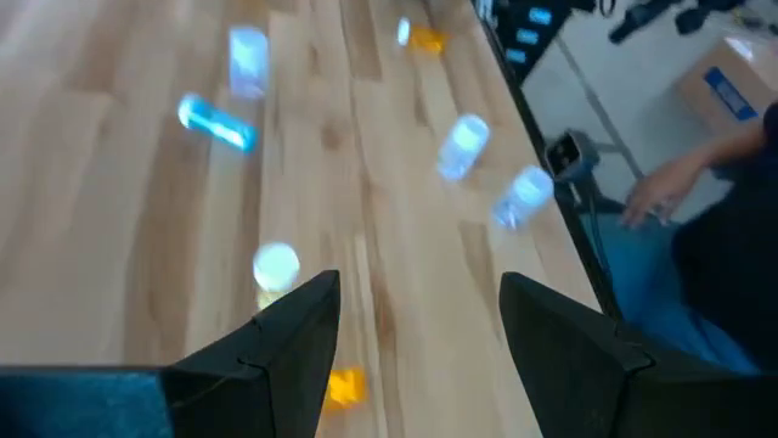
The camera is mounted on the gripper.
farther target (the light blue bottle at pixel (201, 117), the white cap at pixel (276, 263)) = The light blue bottle
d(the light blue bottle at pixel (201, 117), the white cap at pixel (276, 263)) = 180 mm
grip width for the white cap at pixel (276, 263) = 27 mm
